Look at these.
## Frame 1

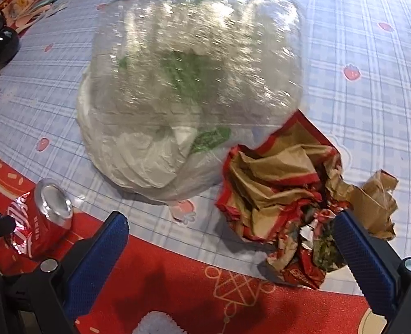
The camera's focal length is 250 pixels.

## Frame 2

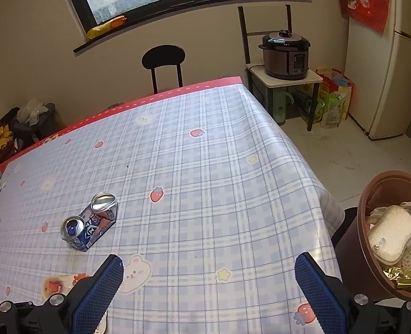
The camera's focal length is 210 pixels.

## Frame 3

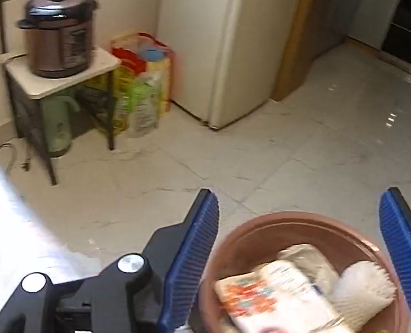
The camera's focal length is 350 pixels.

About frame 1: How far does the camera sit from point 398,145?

Its depth is about 23.0 cm.

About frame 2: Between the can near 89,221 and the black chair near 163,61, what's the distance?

roughly 89.2 cm

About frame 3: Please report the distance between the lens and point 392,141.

Looks like 182.1 cm.

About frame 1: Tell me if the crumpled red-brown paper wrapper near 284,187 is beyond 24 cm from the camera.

No

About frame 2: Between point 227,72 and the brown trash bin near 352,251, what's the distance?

They're about 138.4 cm apart.

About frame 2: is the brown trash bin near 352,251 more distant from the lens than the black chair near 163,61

No

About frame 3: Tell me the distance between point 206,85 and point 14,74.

That's roughly 86.4 cm.

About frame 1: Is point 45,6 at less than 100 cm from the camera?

Yes

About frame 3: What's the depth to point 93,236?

The camera is 120.3 cm from point 93,236.

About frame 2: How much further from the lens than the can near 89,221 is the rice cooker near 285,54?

Estimated 63.5 cm.

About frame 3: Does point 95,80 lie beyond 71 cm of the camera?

Yes

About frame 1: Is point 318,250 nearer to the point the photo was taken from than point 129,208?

Yes

